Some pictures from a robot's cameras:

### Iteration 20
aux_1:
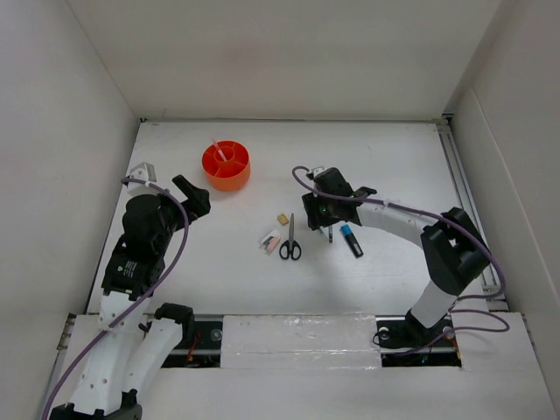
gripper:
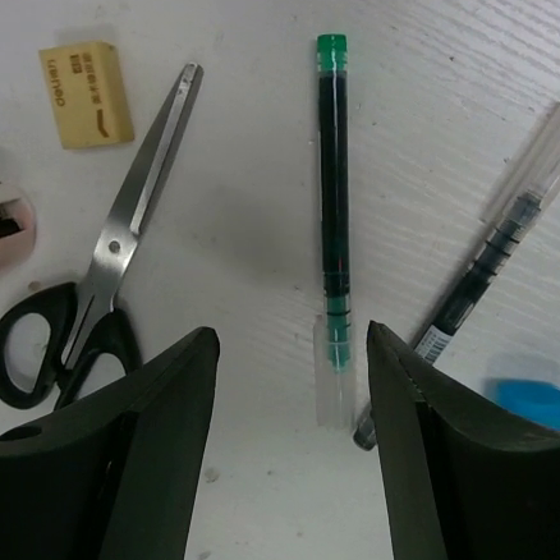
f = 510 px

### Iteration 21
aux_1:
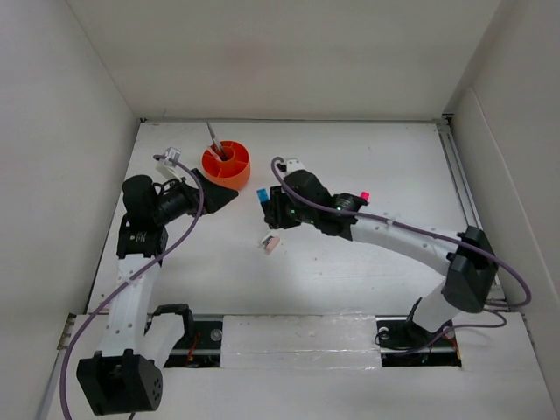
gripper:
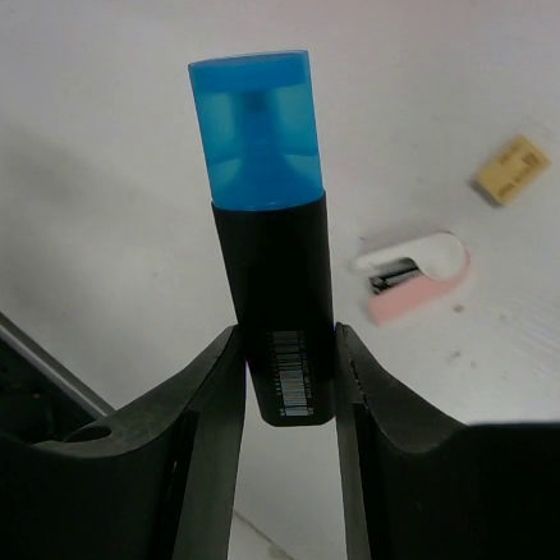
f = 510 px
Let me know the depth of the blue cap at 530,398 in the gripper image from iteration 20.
177 mm.
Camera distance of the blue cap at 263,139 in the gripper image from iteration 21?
113 mm.
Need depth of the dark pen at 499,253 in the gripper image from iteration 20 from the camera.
169 mm.
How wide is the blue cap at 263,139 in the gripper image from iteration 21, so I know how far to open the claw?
26 mm.
